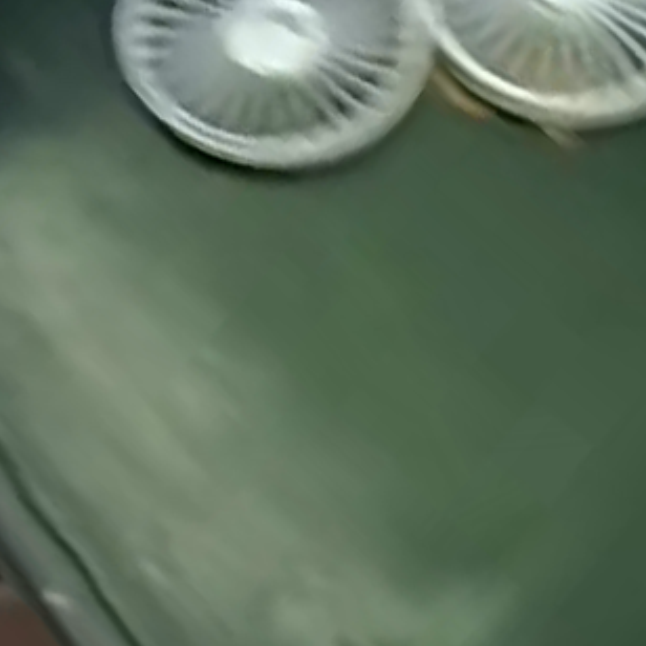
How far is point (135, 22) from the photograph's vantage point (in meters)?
0.425

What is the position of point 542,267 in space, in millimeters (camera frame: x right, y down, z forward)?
(64, -16, 411)

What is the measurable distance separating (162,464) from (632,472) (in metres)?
0.134

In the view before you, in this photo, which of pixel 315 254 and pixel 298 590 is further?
pixel 315 254

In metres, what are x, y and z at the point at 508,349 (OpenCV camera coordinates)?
(0.053, 0.007, 0.403)

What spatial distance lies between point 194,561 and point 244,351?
6.2cm

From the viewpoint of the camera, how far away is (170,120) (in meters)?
0.411

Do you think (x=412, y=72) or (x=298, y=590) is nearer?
(x=298, y=590)

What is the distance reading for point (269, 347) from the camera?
0.393m

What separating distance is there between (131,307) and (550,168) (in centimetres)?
13.2

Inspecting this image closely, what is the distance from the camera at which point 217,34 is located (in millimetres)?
423

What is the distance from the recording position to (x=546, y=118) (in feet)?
1.386

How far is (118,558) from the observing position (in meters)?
0.365

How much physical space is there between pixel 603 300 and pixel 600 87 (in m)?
0.067

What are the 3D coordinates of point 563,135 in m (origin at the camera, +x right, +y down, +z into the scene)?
(0.072, -0.057, 0.423)

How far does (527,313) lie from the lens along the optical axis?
0.406 metres

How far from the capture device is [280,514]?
37.2 centimetres

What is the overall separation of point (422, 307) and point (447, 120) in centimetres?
6.0

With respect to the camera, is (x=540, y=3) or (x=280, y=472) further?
(x=540, y=3)

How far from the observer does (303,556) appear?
1.202 ft

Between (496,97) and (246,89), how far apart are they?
0.075 m
